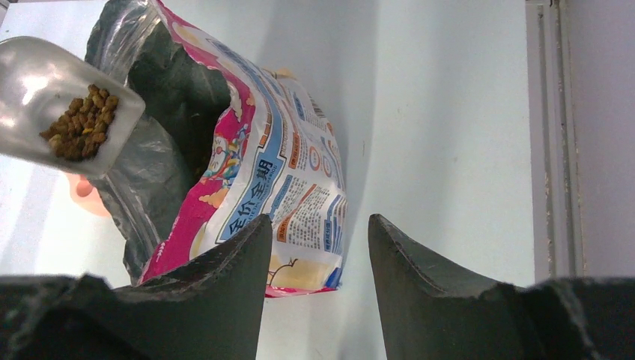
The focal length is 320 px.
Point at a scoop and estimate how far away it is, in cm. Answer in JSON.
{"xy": [47, 76], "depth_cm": 22.5}
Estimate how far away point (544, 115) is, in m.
0.490
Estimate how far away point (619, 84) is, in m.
0.423
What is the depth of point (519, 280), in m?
0.436
